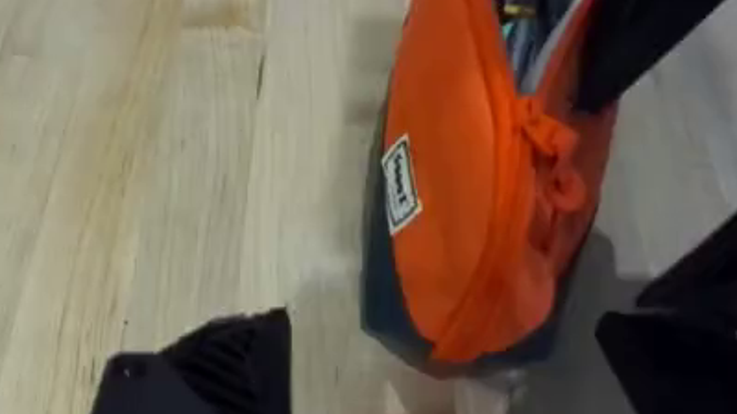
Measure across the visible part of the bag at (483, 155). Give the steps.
Actual size ≈ 8.8 cm
Endpoints: (381, 133), (601, 181)
Apparent size = √((601 - 381)² + (181 - 133)²) = 225 px
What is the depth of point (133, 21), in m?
0.37
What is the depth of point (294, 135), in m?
0.33
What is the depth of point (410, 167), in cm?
26.4
